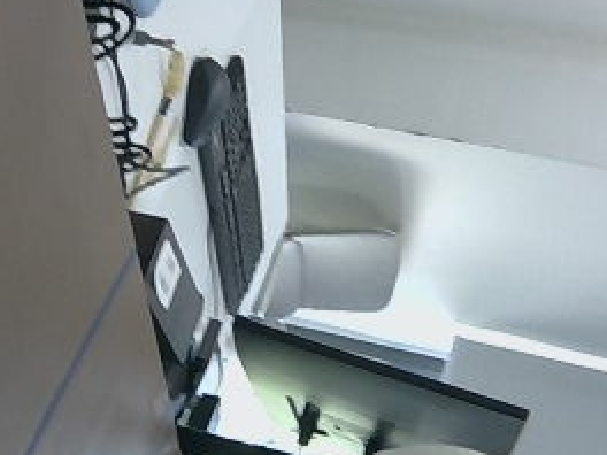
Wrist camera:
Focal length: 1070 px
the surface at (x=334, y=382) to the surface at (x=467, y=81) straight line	141.7 centimetres
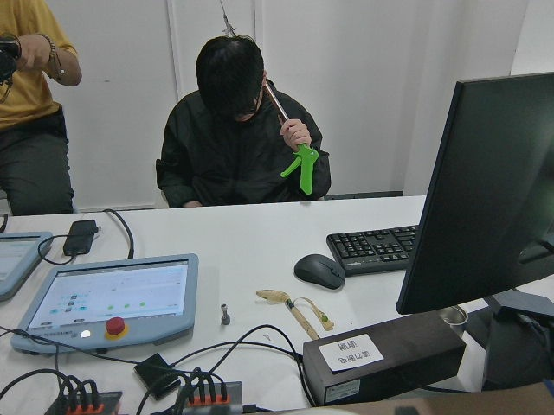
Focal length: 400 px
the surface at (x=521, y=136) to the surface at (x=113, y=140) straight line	213.9 centimetres
